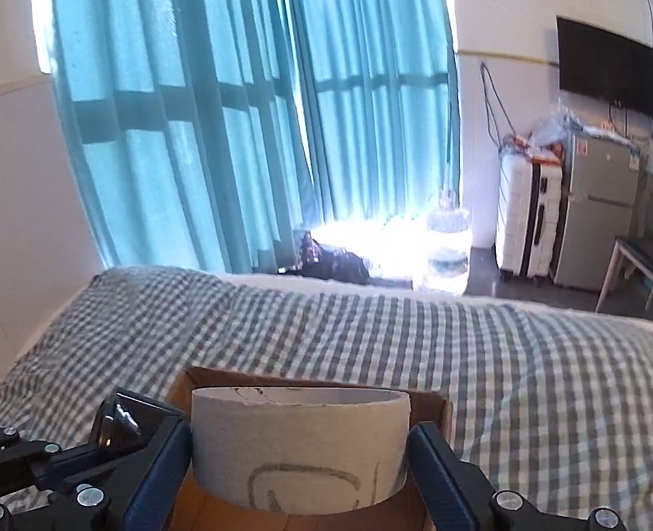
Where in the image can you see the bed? (571,380)
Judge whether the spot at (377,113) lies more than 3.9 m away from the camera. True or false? False
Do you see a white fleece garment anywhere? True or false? False
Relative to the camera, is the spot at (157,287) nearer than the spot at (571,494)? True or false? False
